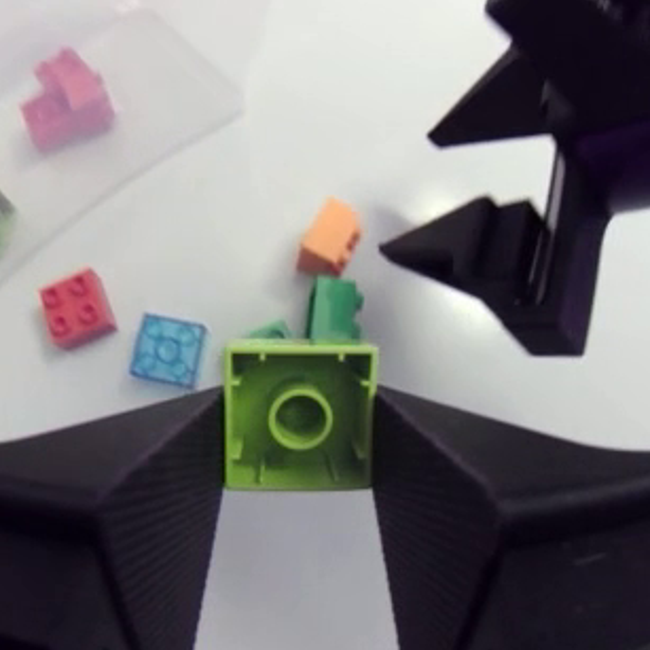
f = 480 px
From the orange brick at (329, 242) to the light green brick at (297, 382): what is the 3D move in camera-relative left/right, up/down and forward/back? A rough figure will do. Left by 15 mm, down by 36 mm and back by 136 mm
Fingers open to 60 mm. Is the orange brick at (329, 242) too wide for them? No
